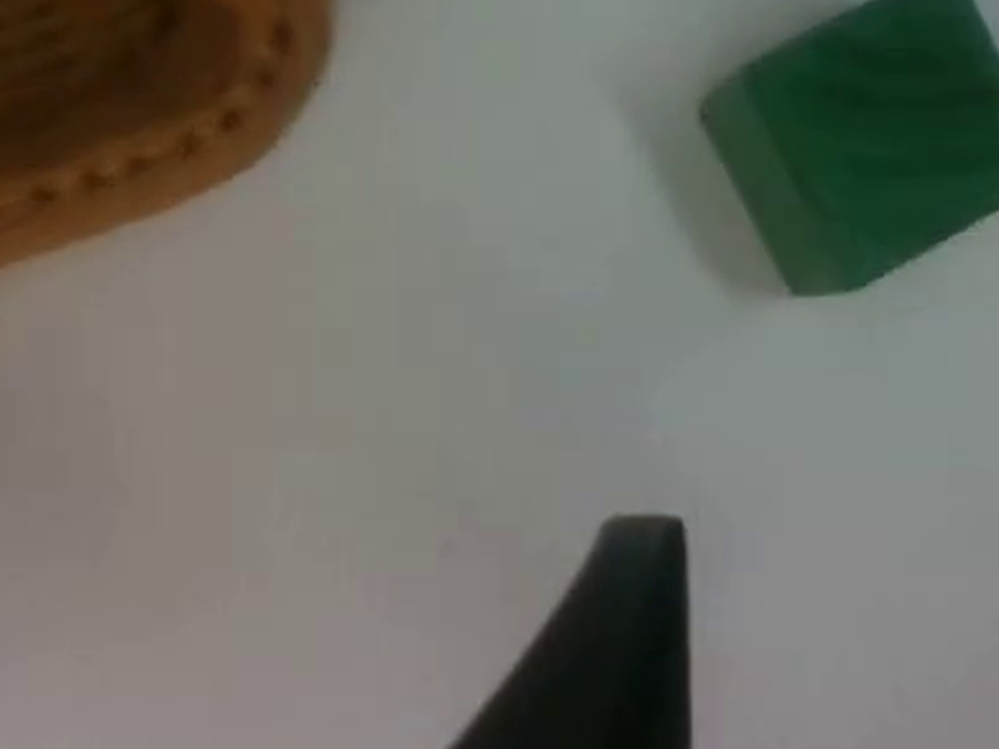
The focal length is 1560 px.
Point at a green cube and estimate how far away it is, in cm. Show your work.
Position in the image: (872, 136)
Edge pixels: (819, 26), (931, 244)
Apparent span = sqrt((931 - 819)^2 + (244 - 26)^2) = 245 px
Actual span: about 4.7 cm
Depth = focal length * actual span / apparent span = 1560 * 4.7 / 245 = 29.9 cm
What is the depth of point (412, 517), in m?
0.321
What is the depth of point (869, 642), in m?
0.337
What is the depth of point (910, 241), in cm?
29.6
